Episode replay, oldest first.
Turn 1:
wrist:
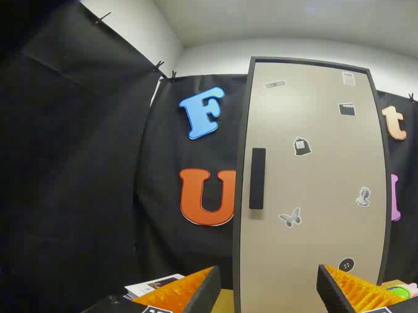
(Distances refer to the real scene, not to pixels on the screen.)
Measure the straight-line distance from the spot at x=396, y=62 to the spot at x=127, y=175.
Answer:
87.7 inches
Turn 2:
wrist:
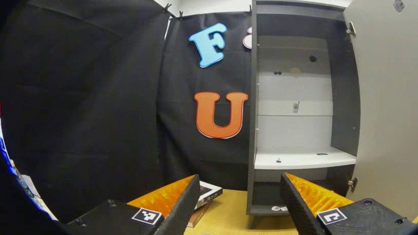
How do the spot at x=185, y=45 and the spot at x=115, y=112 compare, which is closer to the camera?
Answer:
the spot at x=115, y=112
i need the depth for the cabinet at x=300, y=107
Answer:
24.1 inches
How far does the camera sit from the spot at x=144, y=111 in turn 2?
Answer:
36.0 inches
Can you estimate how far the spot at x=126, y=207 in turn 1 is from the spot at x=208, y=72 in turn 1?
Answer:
46.5 inches
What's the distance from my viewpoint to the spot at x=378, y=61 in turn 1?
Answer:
40.6 inches
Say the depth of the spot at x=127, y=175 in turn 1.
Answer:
37.1 inches
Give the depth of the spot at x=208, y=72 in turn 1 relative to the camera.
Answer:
56.2 inches
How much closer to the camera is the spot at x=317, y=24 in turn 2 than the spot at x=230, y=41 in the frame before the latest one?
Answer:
44.9 inches
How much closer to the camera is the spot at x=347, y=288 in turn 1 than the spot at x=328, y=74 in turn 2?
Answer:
19.6 inches
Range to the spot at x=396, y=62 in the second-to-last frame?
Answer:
38.4 inches
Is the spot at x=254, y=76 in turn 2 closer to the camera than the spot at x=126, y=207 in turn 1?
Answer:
yes
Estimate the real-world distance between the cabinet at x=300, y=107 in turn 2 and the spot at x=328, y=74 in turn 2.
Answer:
9.3 inches
